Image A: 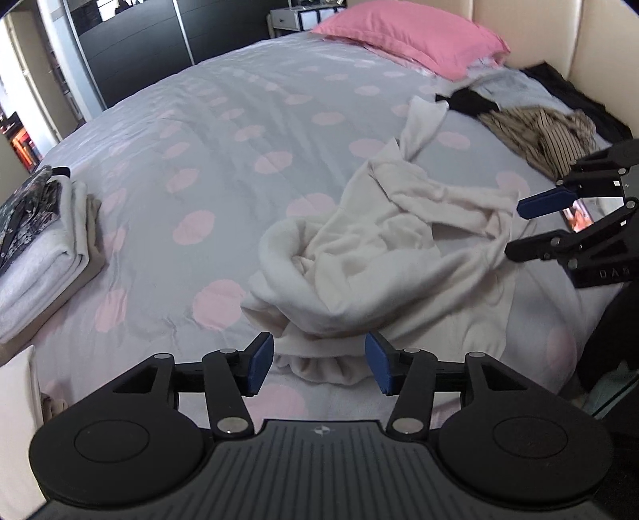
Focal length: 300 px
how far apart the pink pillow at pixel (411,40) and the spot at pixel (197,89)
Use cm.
~79 cm

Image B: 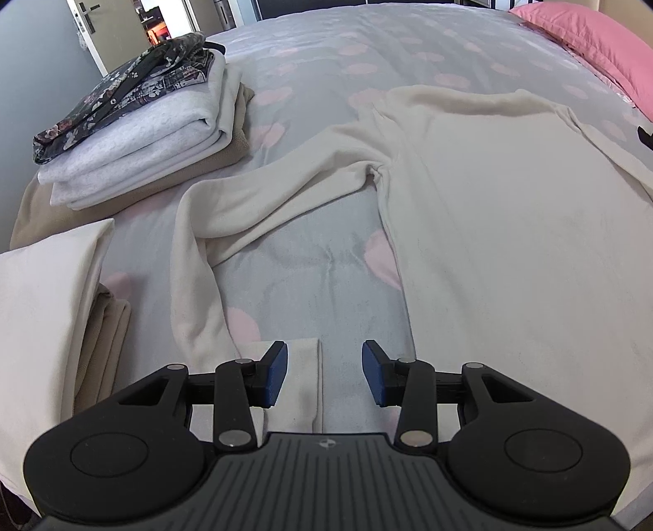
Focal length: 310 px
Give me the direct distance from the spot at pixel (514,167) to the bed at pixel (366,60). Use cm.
Somewhere around 43 cm.

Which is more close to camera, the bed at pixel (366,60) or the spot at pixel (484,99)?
The spot at pixel (484,99) is nearer.

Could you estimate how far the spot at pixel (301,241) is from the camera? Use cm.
The depth is 30 cm.

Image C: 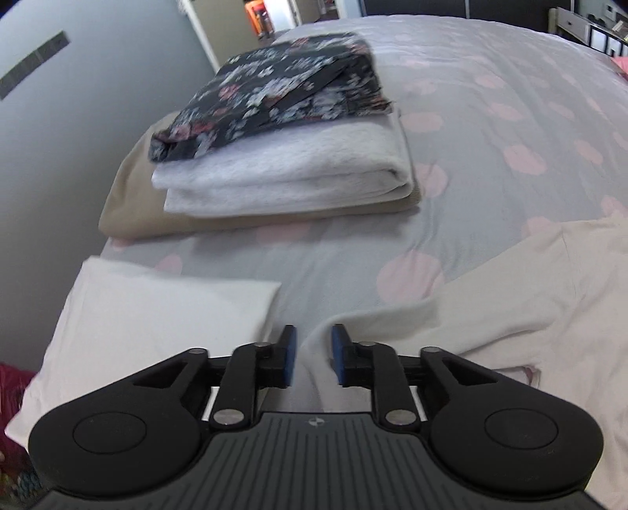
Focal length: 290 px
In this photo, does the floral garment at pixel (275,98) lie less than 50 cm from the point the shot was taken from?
Yes.

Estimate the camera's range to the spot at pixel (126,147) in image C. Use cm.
About 118 cm.

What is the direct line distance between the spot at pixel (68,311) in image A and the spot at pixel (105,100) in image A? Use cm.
233 cm

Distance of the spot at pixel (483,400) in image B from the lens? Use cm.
Estimated at 7 cm.

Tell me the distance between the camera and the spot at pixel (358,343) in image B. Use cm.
Its depth is about 23 cm.

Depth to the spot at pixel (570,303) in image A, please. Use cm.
About 29 cm.

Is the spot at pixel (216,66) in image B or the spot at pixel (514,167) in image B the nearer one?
The spot at pixel (514,167) in image B sits closer.

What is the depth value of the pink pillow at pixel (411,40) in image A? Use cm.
I'd estimate 79 cm.

